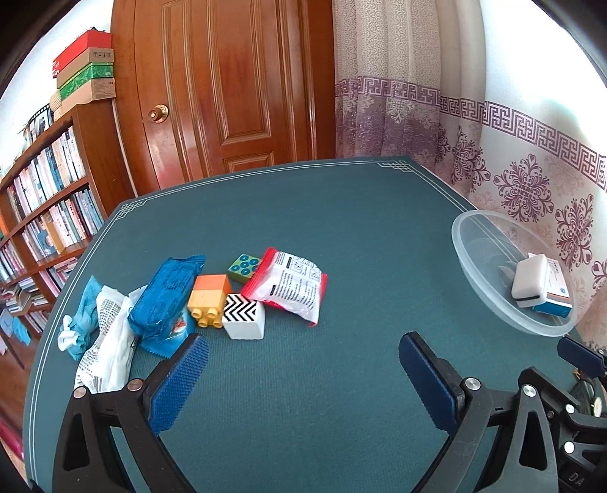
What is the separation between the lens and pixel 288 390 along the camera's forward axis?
163 millimetres

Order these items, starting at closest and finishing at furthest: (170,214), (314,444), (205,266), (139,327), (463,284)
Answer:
(314,444)
(139,327)
(463,284)
(205,266)
(170,214)

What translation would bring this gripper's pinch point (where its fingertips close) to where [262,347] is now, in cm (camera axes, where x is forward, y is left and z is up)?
(6.1, 3.7, -3.6)

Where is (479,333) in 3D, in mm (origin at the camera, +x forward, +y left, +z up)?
(179, -174, -67)

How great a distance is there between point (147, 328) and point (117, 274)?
0.613ft

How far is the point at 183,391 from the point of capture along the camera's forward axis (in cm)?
7.8

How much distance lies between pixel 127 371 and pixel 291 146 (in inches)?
34.06

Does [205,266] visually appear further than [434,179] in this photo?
No

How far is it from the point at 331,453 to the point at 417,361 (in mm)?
102

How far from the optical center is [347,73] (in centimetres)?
43.6

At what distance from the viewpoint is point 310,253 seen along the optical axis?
27.7 centimetres

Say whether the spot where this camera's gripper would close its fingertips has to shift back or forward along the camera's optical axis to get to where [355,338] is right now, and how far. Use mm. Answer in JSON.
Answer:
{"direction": "forward", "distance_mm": 63}

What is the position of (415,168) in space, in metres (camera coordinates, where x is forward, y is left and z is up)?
(0.481, -0.266, 0.236)

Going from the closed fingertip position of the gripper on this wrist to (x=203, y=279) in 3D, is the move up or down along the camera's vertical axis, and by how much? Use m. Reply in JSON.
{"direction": "up", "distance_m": 0.022}

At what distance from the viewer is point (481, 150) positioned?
11.90 inches

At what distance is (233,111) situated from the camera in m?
0.673

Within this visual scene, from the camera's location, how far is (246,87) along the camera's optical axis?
0.620m

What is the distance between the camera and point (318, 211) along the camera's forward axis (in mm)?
345

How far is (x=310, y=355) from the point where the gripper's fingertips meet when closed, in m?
0.067

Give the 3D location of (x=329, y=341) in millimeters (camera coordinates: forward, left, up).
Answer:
(193, -21, -65)

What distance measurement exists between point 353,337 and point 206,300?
13.3 cm

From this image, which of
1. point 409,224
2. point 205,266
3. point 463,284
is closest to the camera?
point 463,284

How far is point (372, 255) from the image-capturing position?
0.270 metres

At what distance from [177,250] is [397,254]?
29.4 centimetres

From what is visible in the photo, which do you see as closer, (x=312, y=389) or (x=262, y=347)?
(x=312, y=389)

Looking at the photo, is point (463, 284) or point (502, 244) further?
point (502, 244)

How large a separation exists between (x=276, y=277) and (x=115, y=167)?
89.7cm
